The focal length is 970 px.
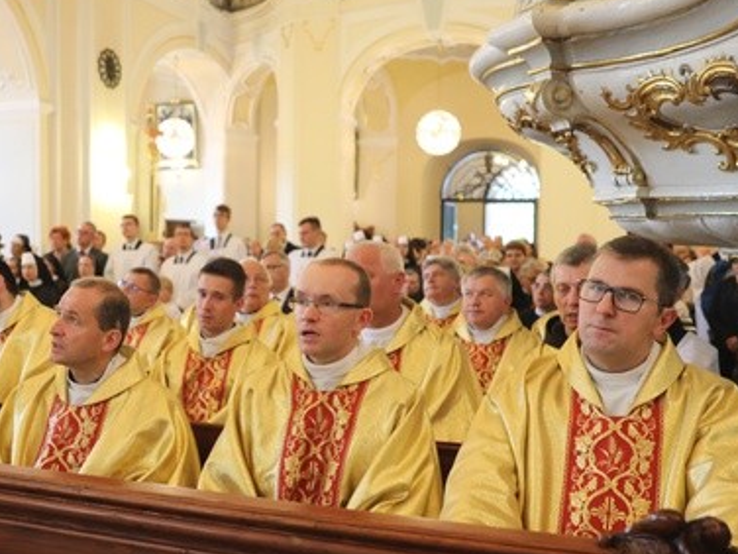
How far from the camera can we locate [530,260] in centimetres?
914

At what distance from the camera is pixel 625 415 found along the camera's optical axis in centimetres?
269

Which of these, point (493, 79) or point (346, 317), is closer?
point (346, 317)

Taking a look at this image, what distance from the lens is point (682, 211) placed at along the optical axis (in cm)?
410

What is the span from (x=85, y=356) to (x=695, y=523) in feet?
7.67

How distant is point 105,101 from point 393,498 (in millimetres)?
12695

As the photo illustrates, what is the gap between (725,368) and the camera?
877 cm

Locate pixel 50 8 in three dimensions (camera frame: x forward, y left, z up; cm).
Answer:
(1360, 454, 382)

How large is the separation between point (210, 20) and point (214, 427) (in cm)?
1436

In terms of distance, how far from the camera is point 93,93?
14.2 m

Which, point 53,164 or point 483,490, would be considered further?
point 53,164

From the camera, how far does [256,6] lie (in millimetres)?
17208

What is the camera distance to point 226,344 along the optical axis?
17.0 ft

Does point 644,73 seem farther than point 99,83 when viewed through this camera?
No

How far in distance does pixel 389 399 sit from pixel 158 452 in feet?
2.79

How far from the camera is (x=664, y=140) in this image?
3700 millimetres

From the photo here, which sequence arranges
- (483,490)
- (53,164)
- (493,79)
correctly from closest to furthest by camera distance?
(483,490) → (493,79) → (53,164)

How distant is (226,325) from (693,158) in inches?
98.0

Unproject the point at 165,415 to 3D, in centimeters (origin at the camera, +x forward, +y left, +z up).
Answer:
(337, 72, -49)

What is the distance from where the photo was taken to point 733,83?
3086mm

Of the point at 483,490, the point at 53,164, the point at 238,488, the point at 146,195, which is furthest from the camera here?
the point at 146,195

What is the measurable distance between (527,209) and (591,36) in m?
20.3

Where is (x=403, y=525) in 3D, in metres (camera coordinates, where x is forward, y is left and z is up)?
(1.91, -0.07, -0.49)
